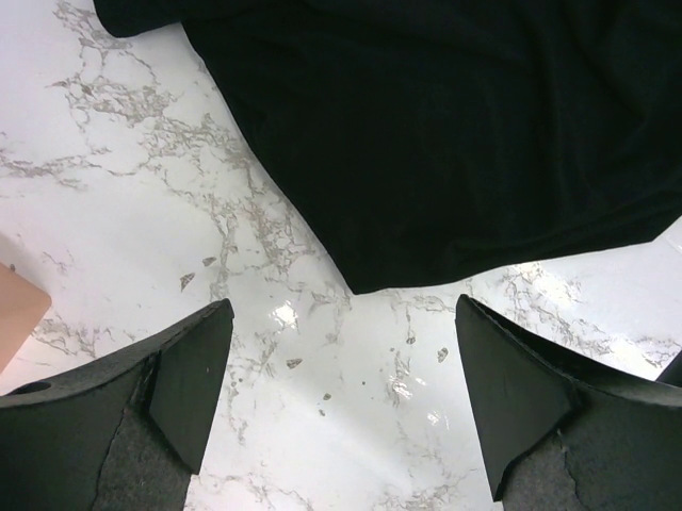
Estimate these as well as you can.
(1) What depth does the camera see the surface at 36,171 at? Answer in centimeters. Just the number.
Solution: 27
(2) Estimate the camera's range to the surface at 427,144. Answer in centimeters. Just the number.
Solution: 28
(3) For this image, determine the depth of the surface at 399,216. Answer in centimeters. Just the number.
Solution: 28
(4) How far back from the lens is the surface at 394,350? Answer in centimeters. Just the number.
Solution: 29
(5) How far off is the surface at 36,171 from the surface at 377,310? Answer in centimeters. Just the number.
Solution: 24
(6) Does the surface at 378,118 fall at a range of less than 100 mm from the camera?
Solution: no
